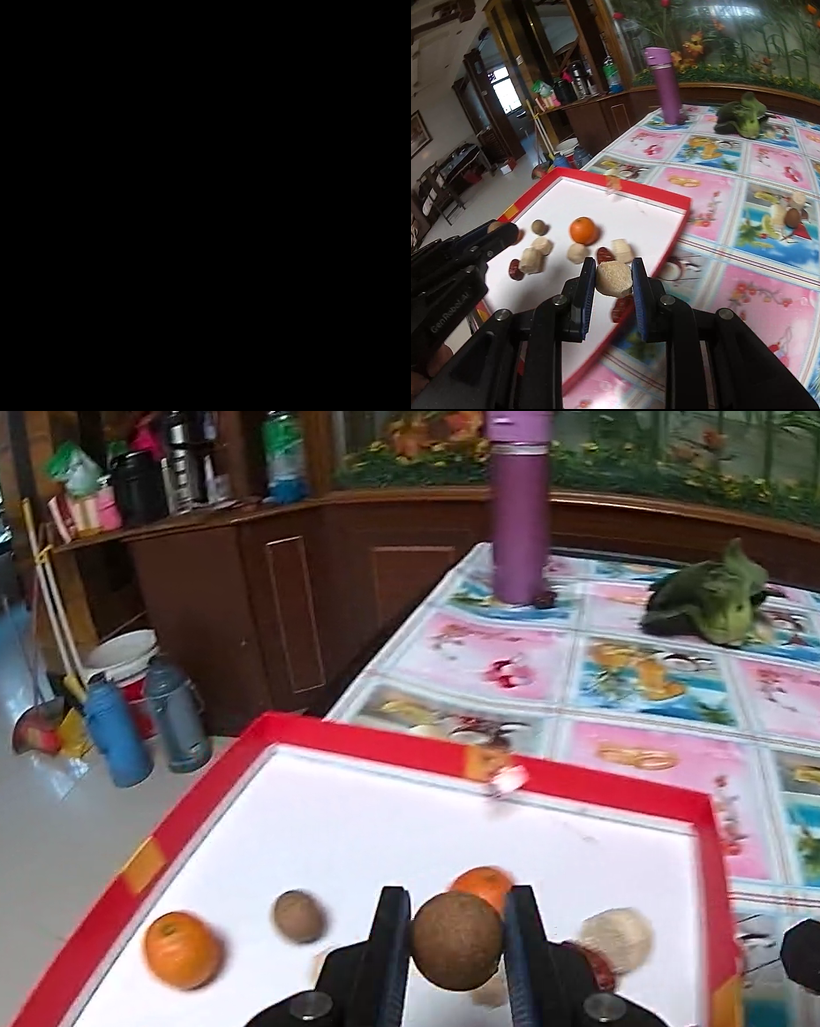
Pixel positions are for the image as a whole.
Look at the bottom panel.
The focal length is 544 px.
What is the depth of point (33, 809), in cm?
139.1
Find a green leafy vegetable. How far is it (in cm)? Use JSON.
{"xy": [710, 601], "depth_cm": 43.3}
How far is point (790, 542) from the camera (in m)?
1.051
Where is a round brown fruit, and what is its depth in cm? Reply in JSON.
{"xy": [456, 942], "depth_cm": 10.1}
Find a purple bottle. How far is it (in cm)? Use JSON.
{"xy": [518, 495], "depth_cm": 46.9}
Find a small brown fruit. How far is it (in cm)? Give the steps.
Location: (298, 916)
Edge pixels: (270, 917), (327, 917)
Span in pixels = 327 - 270 = 57 px
Actual span ≈ 2.3 cm
Depth = focal length · actual span / span in pixels = 544 · 2.3 / 57 = 22.0 cm
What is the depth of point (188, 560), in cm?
128.4
